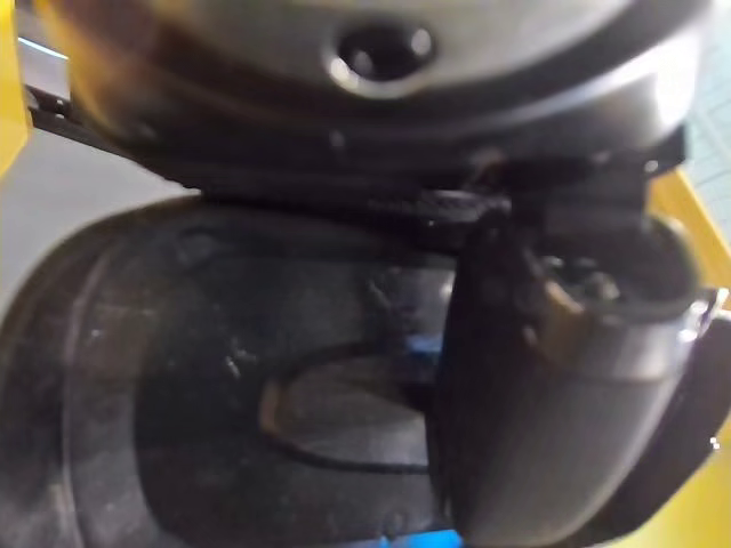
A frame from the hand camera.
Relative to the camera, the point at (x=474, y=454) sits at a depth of 6.4 cm.
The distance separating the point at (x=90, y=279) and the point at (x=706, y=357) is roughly 12.5 cm.
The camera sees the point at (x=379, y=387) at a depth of 8.3 cm.
